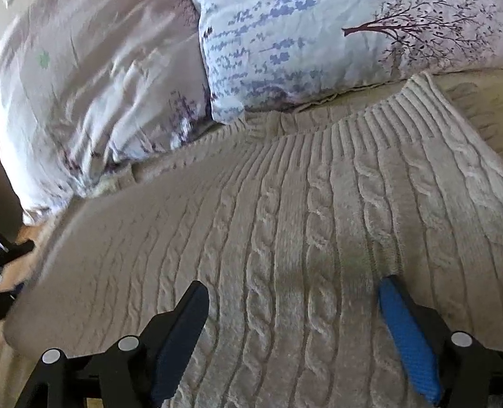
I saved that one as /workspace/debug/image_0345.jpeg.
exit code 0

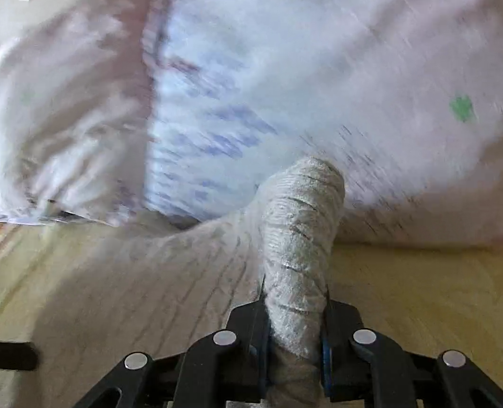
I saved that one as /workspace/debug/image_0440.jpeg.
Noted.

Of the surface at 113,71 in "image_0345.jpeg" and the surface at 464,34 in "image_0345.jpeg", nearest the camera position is the surface at 464,34 in "image_0345.jpeg".
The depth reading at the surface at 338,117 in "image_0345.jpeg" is 213 mm.
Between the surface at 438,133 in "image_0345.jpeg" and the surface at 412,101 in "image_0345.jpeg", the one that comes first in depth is the surface at 438,133 in "image_0345.jpeg".
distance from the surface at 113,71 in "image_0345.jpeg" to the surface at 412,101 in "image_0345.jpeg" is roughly 328 mm
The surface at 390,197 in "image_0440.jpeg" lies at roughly 212 mm from the camera.
